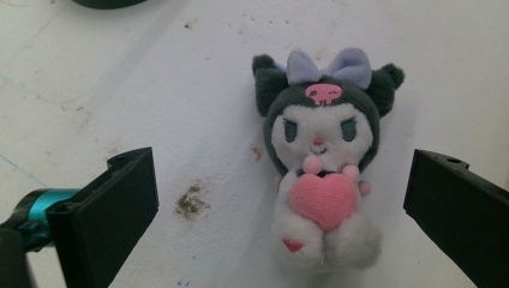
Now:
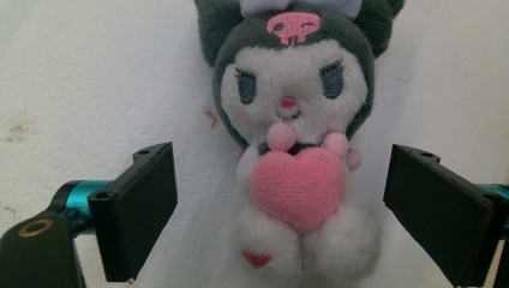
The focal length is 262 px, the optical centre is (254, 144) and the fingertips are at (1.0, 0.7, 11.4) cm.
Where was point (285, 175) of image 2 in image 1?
[315, 188]
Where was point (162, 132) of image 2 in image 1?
[218, 161]
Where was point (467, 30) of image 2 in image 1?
[457, 100]
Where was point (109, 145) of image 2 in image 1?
[178, 168]
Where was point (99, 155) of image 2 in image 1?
[169, 175]
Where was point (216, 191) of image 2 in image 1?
[257, 209]
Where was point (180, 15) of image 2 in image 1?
[238, 77]
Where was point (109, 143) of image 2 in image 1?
[178, 166]
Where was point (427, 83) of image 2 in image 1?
[427, 137]
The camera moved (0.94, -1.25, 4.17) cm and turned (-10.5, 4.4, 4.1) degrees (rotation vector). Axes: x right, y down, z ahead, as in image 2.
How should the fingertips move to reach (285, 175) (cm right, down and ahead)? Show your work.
Match in image 1: (315, 188)
Lens distortion: small
With the camera's turn undone = (315, 188) rotated by (10.5, -4.4, -4.1) degrees = (295, 136)
Disparity in y = 136 - 175 = -39 px
Pixels from centre = 136 - 144 = -8 px
Depth = (focal length * move down - pixels from centre * move ahead) / disparity = (262 * (-1.25) - (-8) * 4.17) / (-39) = (-327.5 - (-33.36)) / (-39) = -294.14 / (-39) = 7.5 cm
Right of the camera = (x - centre x) * depth / focal length = (285 - 254) * 7.5 / 262 = 0.9 cm
Down from the camera = (y - centre y) * depth / focal length = (175 - 144) * 7.5 / 262 = 0.9 cm
Offset = (right, down, depth) - fingertips = (0.9, 0.9, 7.5) - (1.0, 0.7, 11.4) = (-0.1, 0.2, -3.9) cm
Is that point where the fingertips would close? maybe
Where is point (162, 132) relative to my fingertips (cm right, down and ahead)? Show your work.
Match in image 1: (218, 161)
Lens distortion: small
With the camera's turn undone = (218, 161) rotated by (10.5, -4.4, -4.1) degrees = (197, 116)
Disparity in x = 197 - 162 = 35 px
Pixels from centre = 197 - 254 = -57 px
Depth = (focal length * move right - pixels from centre * move ahead) / disparity = (262 * 0.94 - (-57) * 4.17) / 35 = (246.28 - (-237.69)) / 35 = 483.97 / 35 = 13.8 cm
Right of the camera = (x - centre x) * depth / focal length = (162 - 254) * 13.8 / 262 = -4.8 cm
Down from the camera = (y - centre y) * depth / focal length = (132 - 144) * 13.8 / 262 = -0.6 cm
Offset = (right, down, depth) - fingertips = (-4.8, -0.6, 13.8) - (1.0, 0.7, 11.4) = (-5.8, -1.3, 2.4) cm
Is that point where the fingertips would close? no
